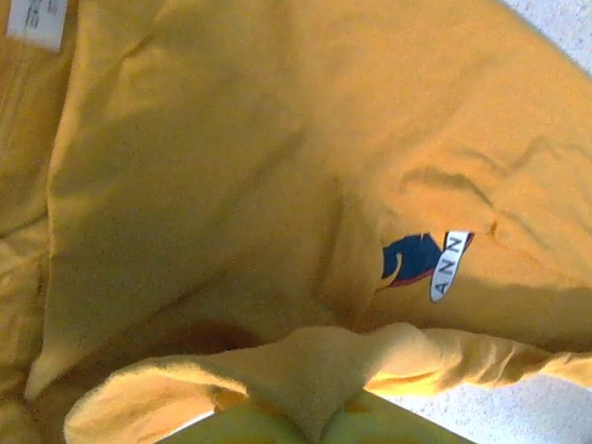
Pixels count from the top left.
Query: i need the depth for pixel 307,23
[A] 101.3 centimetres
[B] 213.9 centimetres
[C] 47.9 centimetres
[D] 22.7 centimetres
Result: D
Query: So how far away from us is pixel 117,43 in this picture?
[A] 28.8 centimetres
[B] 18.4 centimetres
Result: B
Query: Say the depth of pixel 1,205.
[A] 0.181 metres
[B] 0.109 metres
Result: A
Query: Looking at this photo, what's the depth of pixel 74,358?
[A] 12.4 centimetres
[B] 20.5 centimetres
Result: B
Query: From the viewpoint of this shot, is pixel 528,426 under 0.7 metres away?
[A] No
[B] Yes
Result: B
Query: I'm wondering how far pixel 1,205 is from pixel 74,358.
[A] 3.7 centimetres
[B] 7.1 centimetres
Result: B
